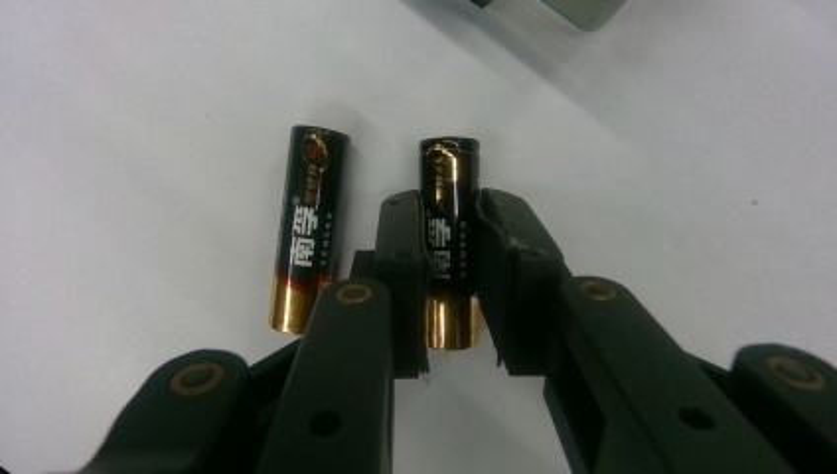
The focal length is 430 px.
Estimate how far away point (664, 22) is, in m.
0.10
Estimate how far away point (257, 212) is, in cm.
11.2
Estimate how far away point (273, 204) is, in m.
0.11
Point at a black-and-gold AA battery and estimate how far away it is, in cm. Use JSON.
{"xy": [306, 259], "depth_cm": 10.0}
